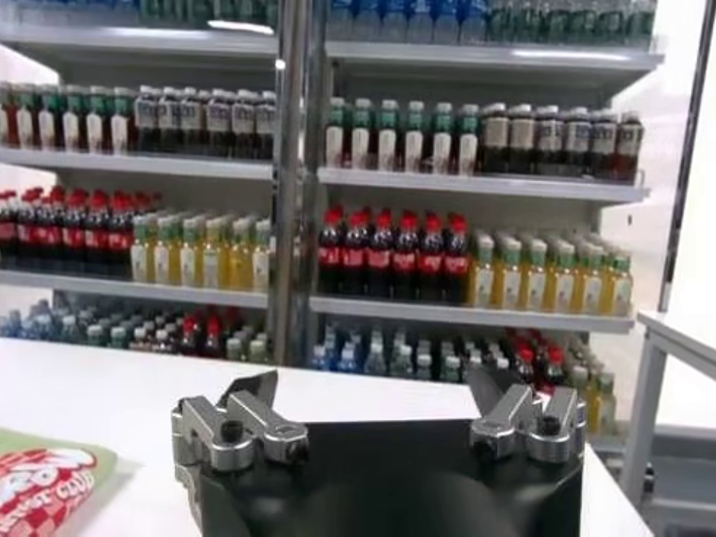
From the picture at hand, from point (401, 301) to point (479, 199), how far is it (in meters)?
0.490

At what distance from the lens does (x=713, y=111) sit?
5.536ft

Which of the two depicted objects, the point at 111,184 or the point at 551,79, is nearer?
the point at 551,79

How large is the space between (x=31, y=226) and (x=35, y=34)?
0.551 m

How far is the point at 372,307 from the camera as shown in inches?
52.06

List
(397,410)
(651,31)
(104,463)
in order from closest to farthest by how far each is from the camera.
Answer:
(104,463)
(397,410)
(651,31)

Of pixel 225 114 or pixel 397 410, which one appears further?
pixel 225 114

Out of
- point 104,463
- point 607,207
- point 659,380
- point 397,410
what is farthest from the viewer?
point 607,207

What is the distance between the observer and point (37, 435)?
43.3 cm

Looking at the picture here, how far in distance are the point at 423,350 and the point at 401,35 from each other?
34.89 inches

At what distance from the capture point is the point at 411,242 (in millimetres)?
1329

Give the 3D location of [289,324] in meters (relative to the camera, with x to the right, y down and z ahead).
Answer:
(-0.179, 0.147, 1.268)

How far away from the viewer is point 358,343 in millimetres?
1463

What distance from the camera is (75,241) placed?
140.3 cm

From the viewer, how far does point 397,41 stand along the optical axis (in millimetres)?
1344

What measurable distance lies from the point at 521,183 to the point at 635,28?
505mm

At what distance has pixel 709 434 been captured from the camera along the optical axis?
1.859 meters

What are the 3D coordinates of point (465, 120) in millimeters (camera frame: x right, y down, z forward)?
(293, -400, 1308)

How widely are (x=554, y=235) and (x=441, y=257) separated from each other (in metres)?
0.392

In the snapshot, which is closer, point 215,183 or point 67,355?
point 67,355

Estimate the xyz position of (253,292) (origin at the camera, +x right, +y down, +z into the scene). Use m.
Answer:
(-0.296, 0.068, 1.369)

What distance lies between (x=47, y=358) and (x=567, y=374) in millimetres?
1211

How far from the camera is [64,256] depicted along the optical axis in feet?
4.687
